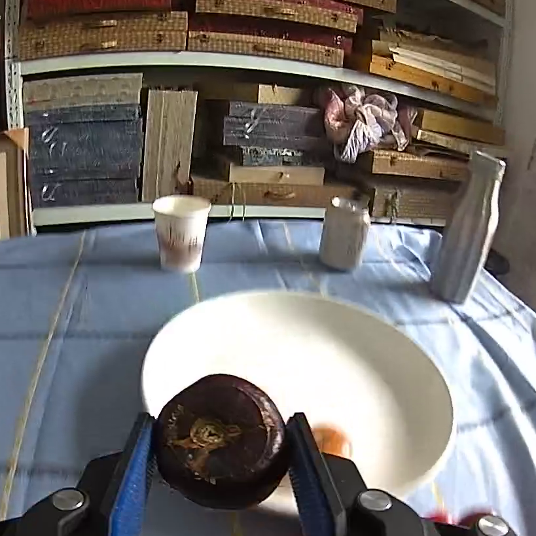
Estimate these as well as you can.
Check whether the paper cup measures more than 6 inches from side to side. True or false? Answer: false
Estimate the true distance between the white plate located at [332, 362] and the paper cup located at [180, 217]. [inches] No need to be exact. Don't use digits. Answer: ten inches
